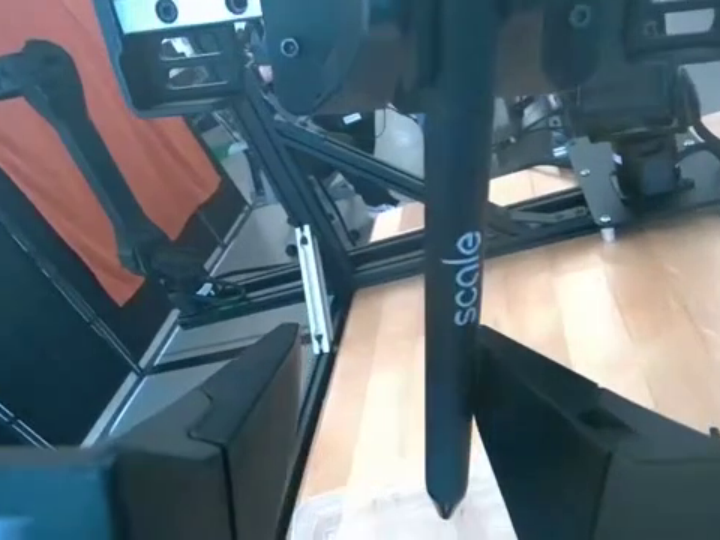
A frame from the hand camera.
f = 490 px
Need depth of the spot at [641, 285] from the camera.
43.4 cm

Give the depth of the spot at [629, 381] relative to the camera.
36.5 cm

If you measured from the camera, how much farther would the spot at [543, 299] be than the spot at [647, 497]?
42.2 cm

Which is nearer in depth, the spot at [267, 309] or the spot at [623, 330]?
the spot at [623, 330]

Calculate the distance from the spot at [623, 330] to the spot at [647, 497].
39.9 cm

